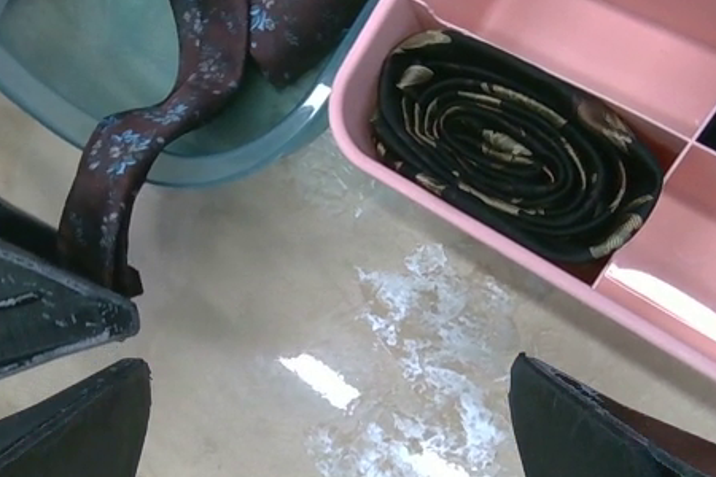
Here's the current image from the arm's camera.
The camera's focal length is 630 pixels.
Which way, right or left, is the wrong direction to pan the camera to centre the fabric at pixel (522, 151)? left
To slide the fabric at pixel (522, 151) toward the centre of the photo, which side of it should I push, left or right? right
